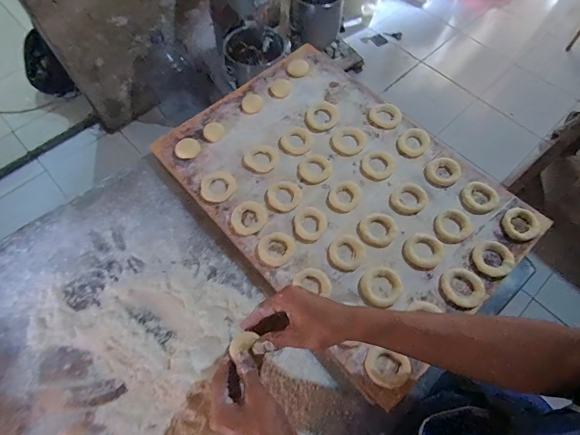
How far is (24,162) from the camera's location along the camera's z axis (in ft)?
5.921

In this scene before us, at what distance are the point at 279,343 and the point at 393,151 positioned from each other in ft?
1.371

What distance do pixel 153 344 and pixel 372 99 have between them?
0.605 m

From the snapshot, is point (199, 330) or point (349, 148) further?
point (349, 148)

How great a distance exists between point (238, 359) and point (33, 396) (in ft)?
1.091

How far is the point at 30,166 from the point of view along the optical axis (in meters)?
1.779

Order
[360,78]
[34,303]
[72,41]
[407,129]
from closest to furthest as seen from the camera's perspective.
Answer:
1. [34,303]
2. [407,129]
3. [72,41]
4. [360,78]

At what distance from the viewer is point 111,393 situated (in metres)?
0.503

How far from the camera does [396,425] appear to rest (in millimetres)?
474

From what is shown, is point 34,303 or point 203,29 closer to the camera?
point 34,303

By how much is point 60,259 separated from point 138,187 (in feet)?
0.582

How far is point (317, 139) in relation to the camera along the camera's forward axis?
67.8 centimetres

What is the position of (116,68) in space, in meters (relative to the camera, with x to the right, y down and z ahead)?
(-0.829, -0.712, 1.672)

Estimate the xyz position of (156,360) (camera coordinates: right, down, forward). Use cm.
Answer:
(-19.9, 21.2, 51.7)

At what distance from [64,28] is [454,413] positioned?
1.849 metres

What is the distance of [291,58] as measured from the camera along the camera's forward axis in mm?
753

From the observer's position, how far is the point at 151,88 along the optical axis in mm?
1773

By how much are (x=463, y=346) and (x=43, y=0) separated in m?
1.792

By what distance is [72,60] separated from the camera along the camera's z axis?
1.551 metres

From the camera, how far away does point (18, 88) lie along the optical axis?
2.017 m

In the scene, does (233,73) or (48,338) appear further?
(233,73)

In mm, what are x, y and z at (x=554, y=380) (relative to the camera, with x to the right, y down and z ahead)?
(269, 166, 357)

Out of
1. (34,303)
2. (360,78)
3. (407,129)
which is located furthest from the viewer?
(360,78)
